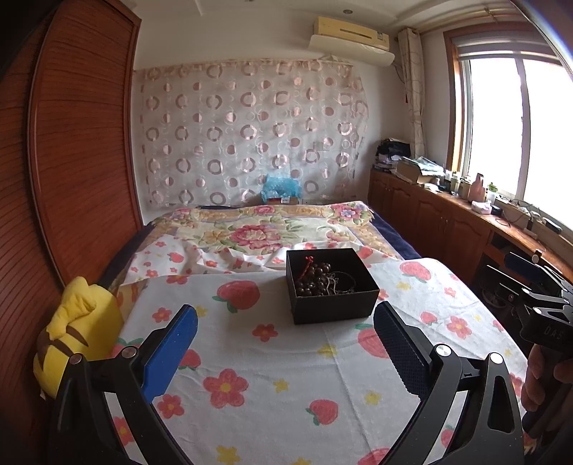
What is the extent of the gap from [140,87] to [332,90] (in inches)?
75.28

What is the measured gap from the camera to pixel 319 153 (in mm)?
2046

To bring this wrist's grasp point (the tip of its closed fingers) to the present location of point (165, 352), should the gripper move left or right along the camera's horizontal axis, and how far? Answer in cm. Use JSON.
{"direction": "left", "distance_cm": 4.9}

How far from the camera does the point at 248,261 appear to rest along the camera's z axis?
2.996 ft

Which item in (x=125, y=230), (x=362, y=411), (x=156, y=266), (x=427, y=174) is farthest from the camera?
(x=427, y=174)

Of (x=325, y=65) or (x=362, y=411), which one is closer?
(x=362, y=411)

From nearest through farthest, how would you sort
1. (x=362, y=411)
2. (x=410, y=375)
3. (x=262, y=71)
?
(x=410, y=375) → (x=362, y=411) → (x=262, y=71)

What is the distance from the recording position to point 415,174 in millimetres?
1538

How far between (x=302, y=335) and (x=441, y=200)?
154.8 cm

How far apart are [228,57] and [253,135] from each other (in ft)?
2.853

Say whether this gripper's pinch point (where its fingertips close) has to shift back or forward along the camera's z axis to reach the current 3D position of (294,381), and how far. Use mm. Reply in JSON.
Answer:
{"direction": "forward", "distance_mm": 100}

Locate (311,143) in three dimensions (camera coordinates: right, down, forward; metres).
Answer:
(0.241, -0.977, 1.991)

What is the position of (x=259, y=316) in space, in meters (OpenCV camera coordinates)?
(-0.041, 0.114, 0.329)

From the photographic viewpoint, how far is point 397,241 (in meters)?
1.152

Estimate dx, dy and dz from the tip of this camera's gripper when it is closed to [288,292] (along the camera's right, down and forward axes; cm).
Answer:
(0.3, 5.2, 25.3)

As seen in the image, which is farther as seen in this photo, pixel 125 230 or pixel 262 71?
pixel 262 71

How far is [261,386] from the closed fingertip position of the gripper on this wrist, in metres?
0.168

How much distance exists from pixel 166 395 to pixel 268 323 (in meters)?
0.185

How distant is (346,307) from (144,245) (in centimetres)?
99.4

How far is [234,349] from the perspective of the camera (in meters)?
0.270

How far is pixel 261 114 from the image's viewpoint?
179.4 cm

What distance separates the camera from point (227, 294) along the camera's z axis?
0.370 metres

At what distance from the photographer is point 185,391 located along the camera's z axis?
203mm

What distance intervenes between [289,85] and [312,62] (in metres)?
0.359

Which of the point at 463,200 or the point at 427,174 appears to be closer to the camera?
the point at 463,200

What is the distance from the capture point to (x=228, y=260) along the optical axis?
94.5 centimetres

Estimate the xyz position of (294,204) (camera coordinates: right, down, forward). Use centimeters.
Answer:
(7.5, -35.8, 199.9)
